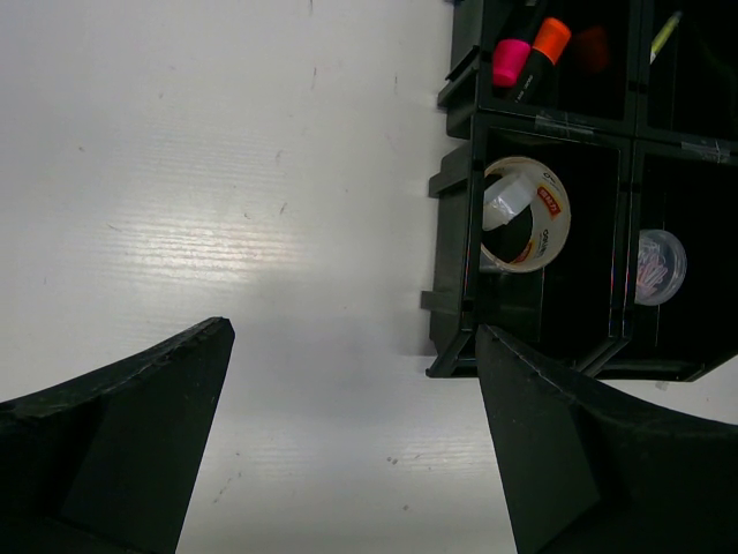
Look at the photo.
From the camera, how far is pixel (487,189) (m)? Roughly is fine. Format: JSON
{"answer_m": 0.33}
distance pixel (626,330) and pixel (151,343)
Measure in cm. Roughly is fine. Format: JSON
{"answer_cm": 33}
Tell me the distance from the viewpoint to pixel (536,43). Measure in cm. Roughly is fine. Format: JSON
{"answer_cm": 36}
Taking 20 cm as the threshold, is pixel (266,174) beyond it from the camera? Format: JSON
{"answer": true}
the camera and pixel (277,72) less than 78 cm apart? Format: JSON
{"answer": true}
